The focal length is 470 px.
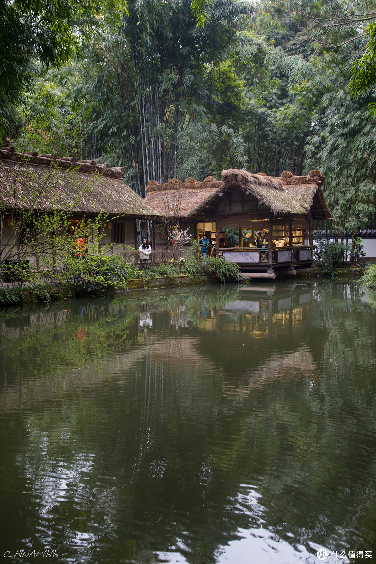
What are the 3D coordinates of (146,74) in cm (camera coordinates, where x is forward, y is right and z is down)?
(2159, -188, -946)

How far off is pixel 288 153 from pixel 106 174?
16947 mm

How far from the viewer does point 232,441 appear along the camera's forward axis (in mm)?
3848

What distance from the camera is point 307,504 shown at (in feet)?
9.78

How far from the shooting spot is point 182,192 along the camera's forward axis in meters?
22.3

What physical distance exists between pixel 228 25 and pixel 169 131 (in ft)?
20.4

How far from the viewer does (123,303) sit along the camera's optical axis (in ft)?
41.1

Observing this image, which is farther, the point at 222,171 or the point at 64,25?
the point at 222,171

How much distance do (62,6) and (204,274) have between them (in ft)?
37.6

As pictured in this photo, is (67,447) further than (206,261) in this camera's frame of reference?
No

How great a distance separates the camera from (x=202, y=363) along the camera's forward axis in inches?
247

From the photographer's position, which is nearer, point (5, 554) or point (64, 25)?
point (5, 554)

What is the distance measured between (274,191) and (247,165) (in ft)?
31.7

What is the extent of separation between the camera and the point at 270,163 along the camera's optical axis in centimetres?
3250

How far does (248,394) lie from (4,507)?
2724 mm

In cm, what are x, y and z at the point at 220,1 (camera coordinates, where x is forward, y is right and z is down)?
(2153, 149, -1274)

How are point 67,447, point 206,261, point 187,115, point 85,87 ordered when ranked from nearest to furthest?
1. point 67,447
2. point 206,261
3. point 85,87
4. point 187,115

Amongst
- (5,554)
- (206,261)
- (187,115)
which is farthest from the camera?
(187,115)

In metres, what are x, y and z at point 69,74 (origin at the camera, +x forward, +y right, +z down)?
(22.84, -5.71, -10.01)

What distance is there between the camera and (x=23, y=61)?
834 cm

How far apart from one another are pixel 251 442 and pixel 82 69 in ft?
75.4

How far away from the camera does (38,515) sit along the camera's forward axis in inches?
113

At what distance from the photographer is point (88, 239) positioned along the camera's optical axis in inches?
677
